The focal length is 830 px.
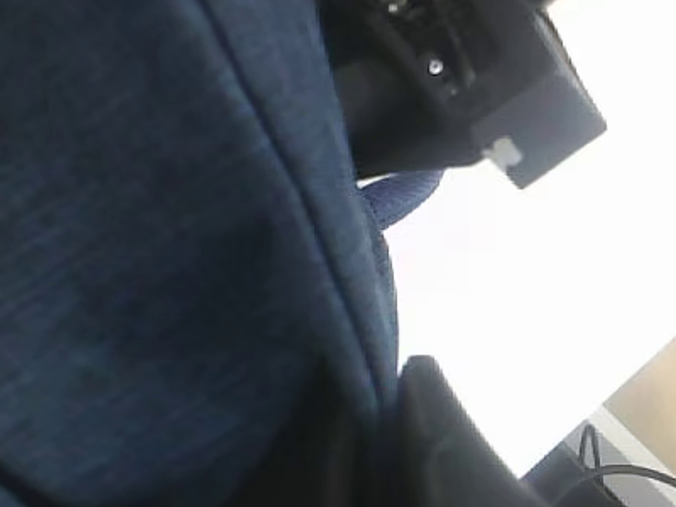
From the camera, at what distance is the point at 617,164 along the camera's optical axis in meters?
0.36

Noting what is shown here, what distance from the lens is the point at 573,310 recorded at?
0.36 meters

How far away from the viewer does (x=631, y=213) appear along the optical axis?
366mm

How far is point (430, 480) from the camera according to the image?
0.09 m

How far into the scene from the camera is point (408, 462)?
90 mm

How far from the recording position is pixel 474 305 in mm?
342

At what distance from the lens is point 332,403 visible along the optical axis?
4.02 inches

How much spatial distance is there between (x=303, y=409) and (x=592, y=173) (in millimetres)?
281

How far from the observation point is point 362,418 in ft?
0.33

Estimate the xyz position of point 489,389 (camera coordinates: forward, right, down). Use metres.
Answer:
(0.350, 0.063, 0.057)

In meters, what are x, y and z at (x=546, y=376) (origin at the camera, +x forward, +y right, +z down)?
(0.361, 0.090, 0.053)

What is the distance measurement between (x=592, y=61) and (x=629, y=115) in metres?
0.03

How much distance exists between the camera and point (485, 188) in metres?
0.34

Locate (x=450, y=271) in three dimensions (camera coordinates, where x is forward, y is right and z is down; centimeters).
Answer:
(33.5, 4.5, 0.7)
